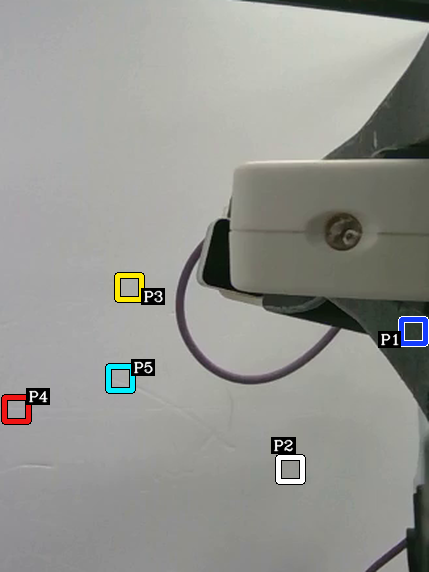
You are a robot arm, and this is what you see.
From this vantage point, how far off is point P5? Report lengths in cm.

79.7

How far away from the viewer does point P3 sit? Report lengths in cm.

82.3

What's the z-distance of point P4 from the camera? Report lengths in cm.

77.5

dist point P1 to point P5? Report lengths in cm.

74.1

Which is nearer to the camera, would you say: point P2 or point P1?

point P1

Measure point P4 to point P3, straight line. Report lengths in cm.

21.4

